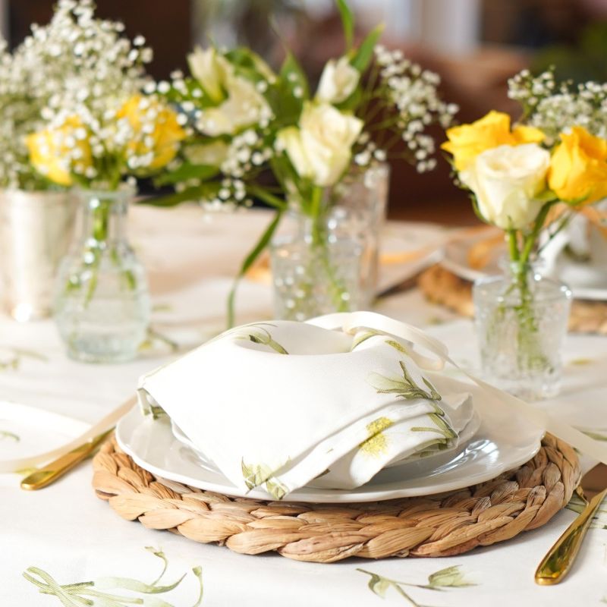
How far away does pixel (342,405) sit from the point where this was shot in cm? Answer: The camera is separated from pixel (342,405) by 90.4 centimeters.
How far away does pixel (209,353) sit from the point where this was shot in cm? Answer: The camera is separated from pixel (209,353) by 95.3 centimeters.
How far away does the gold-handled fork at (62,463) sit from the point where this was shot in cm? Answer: The camera is separated from the gold-handled fork at (62,463) by 102.4 centimeters.
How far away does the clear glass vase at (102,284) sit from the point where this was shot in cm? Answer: The camera is separated from the clear glass vase at (102,284) by 130.9 centimeters.
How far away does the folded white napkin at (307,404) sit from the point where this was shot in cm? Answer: The camera is separated from the folded white napkin at (307,404) by 90.4 centimeters.
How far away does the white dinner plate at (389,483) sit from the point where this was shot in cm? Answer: The camera is separated from the white dinner plate at (389,483) by 93.0 centimeters.
